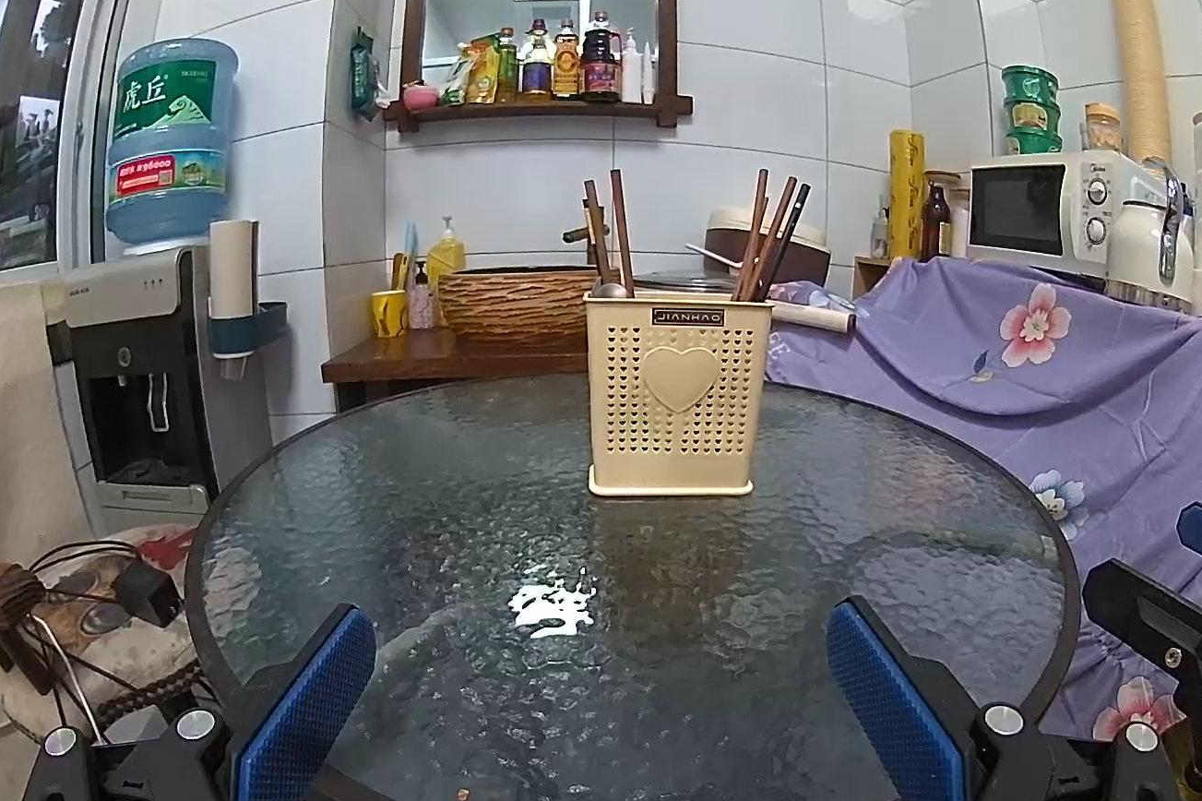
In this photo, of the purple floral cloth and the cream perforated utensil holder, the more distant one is the purple floral cloth.
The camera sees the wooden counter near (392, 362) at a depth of 0.99 m.
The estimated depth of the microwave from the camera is 0.75 m.
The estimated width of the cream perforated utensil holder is 0.13 m.
